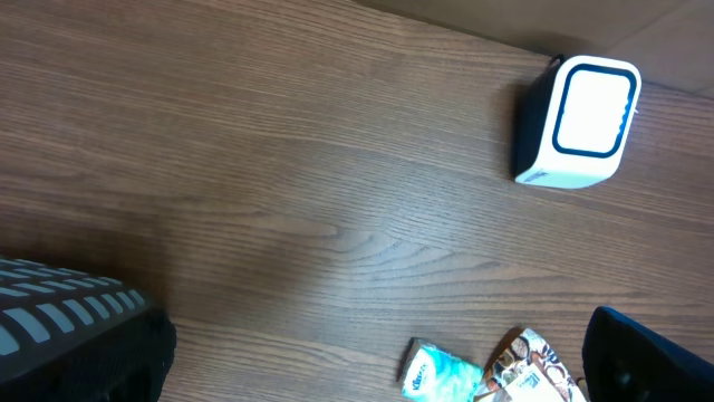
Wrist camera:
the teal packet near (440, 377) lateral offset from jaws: 8.2 centimeters to the right
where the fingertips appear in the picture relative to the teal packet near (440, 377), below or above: above
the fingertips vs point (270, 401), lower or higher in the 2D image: higher
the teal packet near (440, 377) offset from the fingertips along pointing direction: 17.6 centimeters
